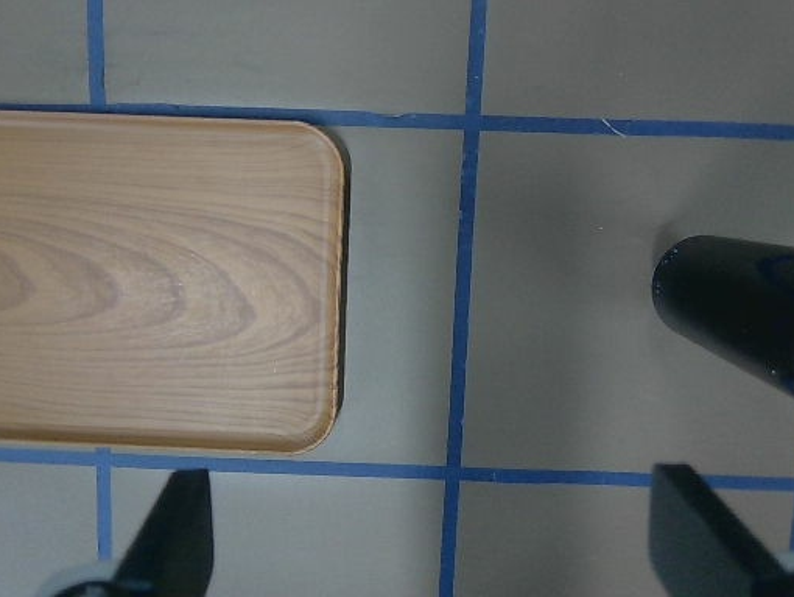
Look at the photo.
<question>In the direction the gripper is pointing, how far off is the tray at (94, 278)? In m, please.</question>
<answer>Depth-wise, along the approach, the tray lies in front of the fingers by 0.328m.</answer>
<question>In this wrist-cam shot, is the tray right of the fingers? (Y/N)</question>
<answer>N.</answer>
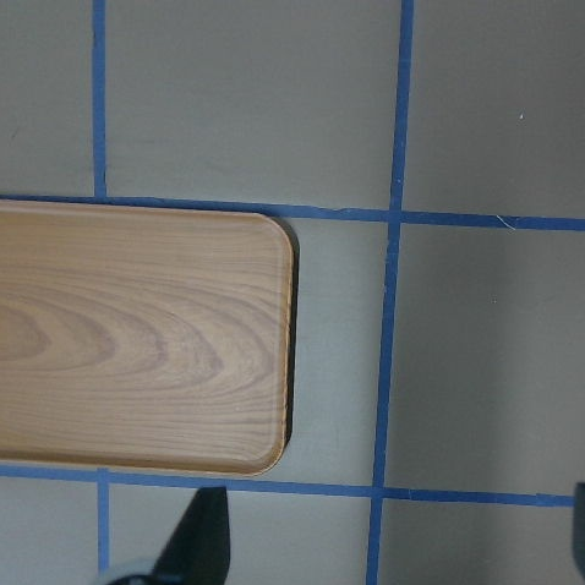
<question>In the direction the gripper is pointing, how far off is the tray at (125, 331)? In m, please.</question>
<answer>Depth-wise, along the approach, the tray lies in front of the fingers by 0.326m.</answer>
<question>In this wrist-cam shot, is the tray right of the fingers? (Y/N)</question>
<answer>N.</answer>
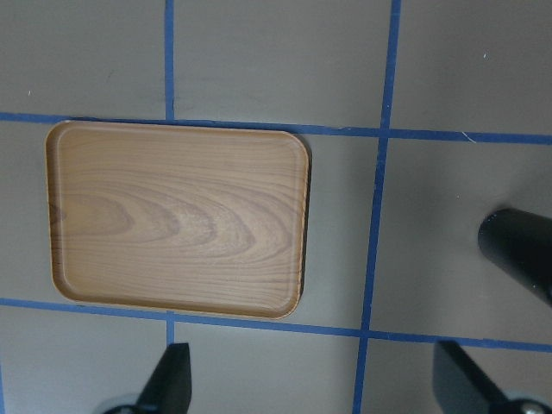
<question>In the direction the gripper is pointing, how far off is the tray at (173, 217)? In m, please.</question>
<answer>Depth-wise, along the approach, the tray lies in front of the fingers by 0.328m.</answer>
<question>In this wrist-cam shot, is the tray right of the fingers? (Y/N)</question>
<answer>N.</answer>
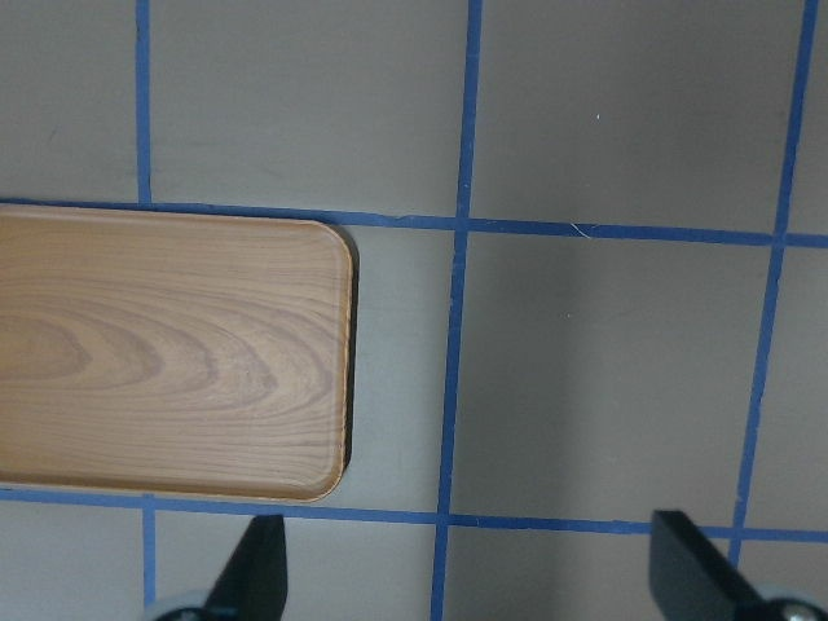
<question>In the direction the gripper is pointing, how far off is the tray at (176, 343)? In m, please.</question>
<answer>Depth-wise, along the approach, the tray lies in front of the fingers by 0.318m.</answer>
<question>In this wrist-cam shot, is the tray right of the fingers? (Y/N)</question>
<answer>N.</answer>
